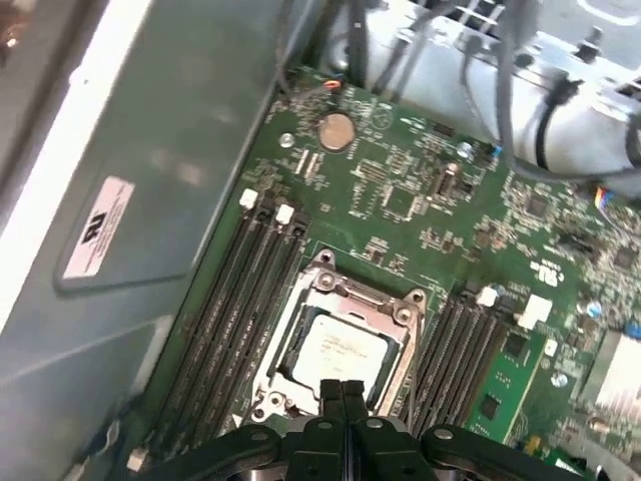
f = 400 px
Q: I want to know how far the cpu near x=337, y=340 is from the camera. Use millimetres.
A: ~213 mm
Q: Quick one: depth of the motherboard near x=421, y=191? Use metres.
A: ~0.224 m
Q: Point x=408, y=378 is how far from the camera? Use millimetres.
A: ~220 mm
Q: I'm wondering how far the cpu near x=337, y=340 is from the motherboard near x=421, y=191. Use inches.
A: ~3.7 in
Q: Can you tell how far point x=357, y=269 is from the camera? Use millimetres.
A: ~222 mm
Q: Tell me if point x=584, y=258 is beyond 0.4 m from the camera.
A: No
